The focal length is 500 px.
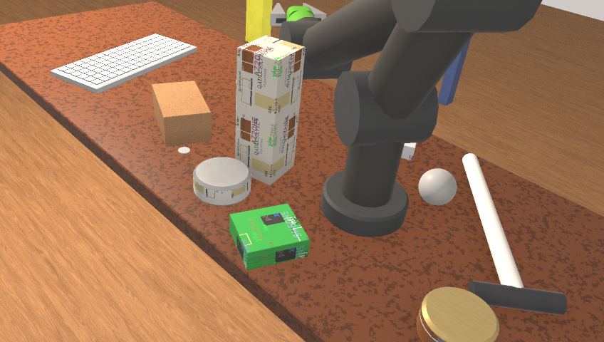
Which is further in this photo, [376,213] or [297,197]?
[297,197]

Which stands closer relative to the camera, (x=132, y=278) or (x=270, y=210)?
(x=270, y=210)

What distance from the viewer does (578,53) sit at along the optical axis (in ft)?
11.48

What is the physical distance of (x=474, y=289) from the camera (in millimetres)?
601

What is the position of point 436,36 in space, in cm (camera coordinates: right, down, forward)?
(12.9, -12.9, 47.8)

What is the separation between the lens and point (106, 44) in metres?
1.18

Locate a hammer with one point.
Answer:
[503,258]

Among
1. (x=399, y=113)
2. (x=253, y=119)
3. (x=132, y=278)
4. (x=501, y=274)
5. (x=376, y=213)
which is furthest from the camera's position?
(x=132, y=278)

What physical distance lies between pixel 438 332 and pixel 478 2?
1.090 feet

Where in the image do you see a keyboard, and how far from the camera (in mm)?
(123, 63), 1063 mm

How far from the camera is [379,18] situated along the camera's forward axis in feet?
1.79

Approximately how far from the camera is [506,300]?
0.59 m

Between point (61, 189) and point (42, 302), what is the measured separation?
512 mm

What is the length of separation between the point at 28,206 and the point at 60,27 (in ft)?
2.28

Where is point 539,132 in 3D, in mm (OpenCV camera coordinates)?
(1166, -191, 2442)

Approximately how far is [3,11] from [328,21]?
3.21 metres

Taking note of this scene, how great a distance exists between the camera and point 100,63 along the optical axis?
105.3 cm

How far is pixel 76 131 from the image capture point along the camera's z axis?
34.33 inches

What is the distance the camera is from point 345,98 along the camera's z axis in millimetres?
632
